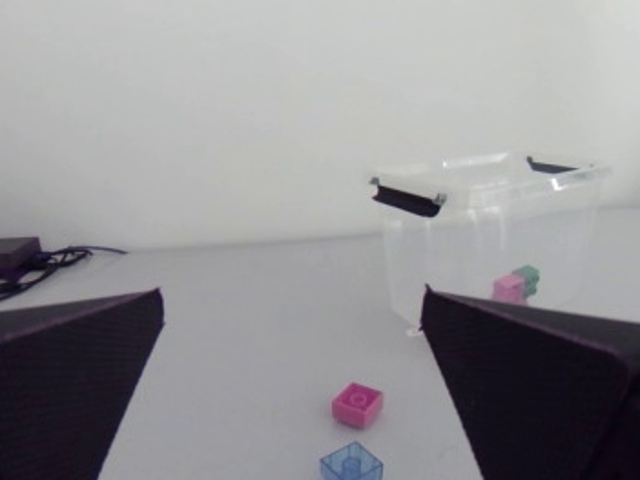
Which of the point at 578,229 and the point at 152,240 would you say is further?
the point at 152,240

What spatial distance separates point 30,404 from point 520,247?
413 mm

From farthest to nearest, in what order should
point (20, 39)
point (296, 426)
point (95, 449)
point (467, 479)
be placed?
point (20, 39) > point (296, 426) > point (467, 479) > point (95, 449)

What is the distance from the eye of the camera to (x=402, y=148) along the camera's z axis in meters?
0.781

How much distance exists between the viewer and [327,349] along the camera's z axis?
440 mm

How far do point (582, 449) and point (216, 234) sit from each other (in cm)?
78.8

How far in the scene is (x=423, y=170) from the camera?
1.693 feet

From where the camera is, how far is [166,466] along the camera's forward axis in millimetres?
274

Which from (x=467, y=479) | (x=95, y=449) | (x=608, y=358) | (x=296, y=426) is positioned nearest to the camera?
(x=608, y=358)

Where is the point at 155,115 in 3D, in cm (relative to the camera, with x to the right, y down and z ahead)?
(-31.1, -23.2, 71.5)

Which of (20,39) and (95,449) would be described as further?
(20,39)

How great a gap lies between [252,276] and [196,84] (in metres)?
0.371

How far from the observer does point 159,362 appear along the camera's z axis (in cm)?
41.7

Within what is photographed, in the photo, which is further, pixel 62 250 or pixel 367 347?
pixel 62 250

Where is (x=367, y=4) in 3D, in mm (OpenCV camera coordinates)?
(97, -441, 689)

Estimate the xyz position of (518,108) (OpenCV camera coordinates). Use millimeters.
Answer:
(429, -267, 778)

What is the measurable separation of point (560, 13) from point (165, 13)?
0.857 meters

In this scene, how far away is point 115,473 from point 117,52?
0.721 meters

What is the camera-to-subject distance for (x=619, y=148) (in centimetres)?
83.1

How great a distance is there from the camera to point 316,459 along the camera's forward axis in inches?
11.33

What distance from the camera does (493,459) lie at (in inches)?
2.86

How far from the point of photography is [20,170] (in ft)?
2.340

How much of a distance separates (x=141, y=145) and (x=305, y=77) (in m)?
0.342
